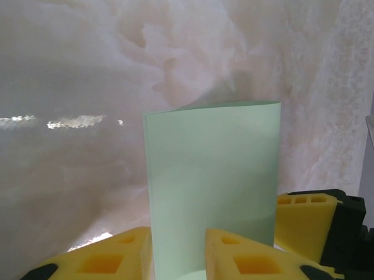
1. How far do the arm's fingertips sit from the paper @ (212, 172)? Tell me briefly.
Right now, the paper @ (212, 172) is 4 cm from the gripper tips.
